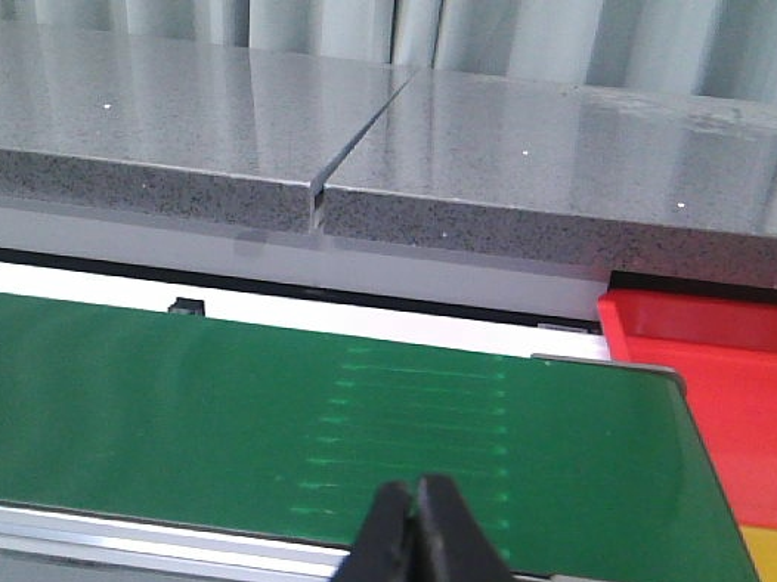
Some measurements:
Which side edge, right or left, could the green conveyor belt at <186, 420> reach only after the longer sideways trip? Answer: right
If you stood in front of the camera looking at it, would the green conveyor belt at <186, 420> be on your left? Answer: no
